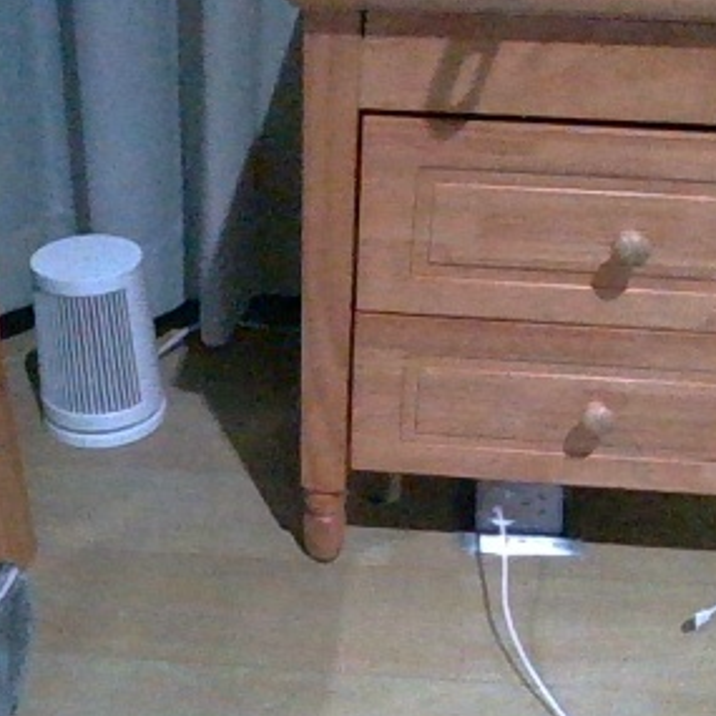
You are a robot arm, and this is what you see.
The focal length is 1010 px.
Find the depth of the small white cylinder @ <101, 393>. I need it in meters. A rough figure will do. 0.97
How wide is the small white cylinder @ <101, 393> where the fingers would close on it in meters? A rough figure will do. 0.11
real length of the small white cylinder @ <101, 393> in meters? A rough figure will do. 0.21
